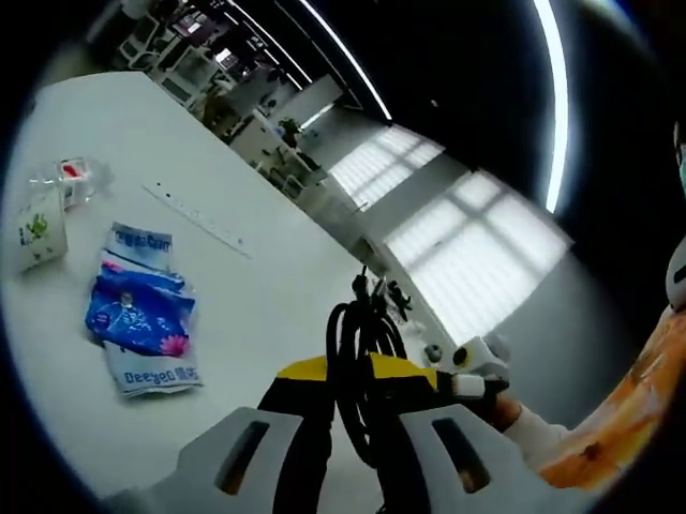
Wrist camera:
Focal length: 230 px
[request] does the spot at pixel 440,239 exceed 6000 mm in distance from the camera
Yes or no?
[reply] no
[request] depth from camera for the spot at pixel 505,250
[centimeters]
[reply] approximately 212.4 cm
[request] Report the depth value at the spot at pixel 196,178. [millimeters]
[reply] approximately 446 mm
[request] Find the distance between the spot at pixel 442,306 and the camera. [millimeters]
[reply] approximately 2248 mm
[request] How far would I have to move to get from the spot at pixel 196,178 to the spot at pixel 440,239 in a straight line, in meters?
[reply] approximately 2.642 m
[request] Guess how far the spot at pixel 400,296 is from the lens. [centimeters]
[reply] approximately 163.1 cm
